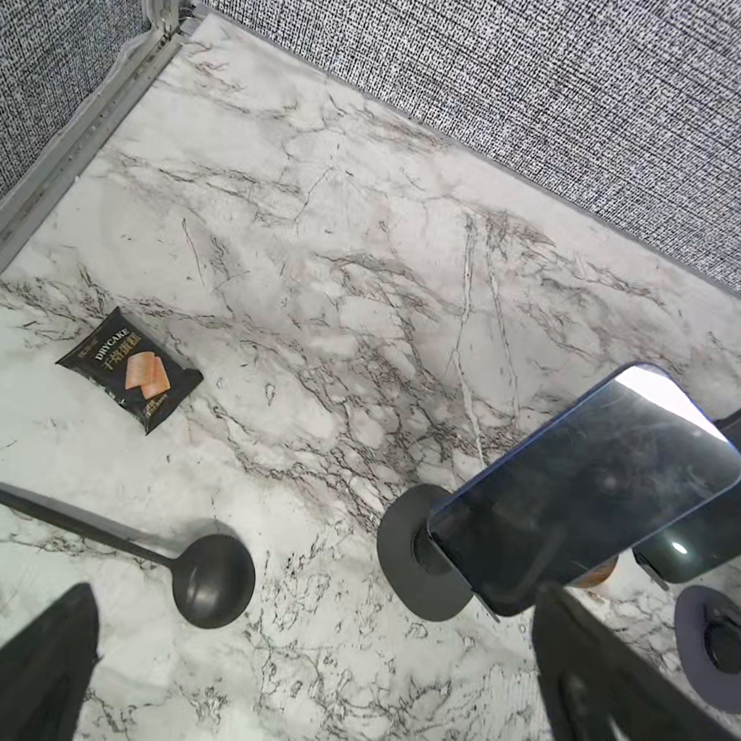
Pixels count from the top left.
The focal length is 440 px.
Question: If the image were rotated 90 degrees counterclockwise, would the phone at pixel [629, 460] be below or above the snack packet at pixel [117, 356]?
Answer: Above

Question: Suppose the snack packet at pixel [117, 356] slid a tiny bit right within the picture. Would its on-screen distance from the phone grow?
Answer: No

